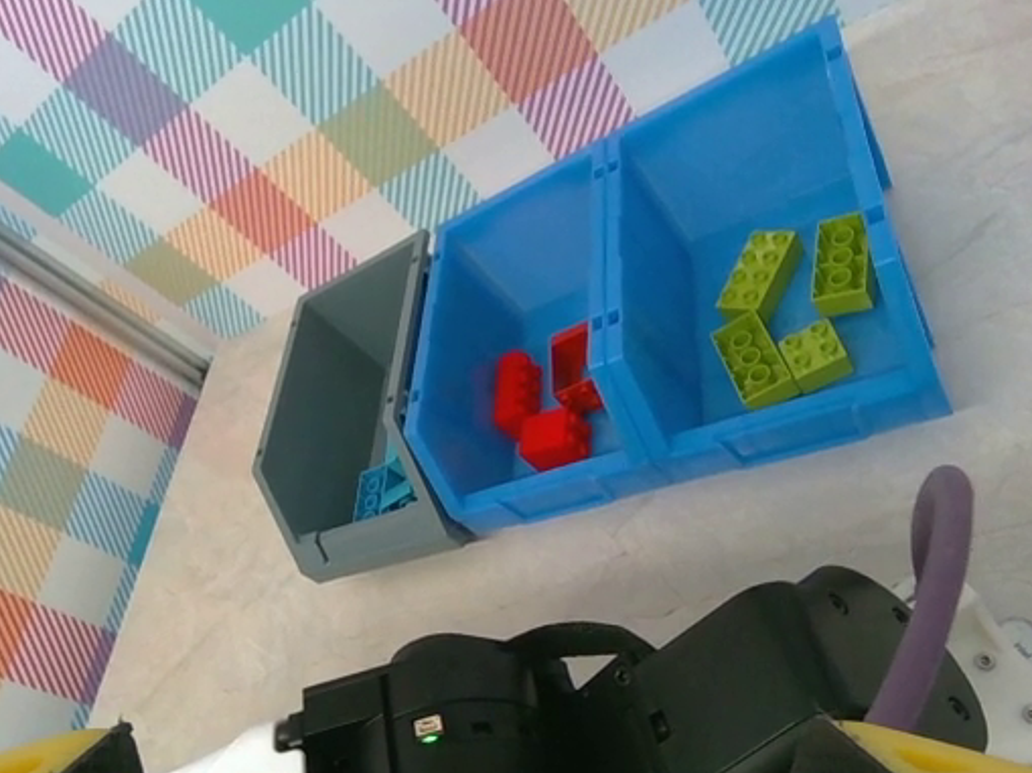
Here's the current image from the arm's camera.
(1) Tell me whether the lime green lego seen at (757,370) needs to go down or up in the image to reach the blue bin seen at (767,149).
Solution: up
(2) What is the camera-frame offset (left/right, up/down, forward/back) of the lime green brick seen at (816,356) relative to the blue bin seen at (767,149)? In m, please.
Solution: 0.004 meters to the right, 0.148 meters down and 0.062 meters back
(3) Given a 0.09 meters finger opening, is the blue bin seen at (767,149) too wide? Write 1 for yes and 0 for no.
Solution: 1
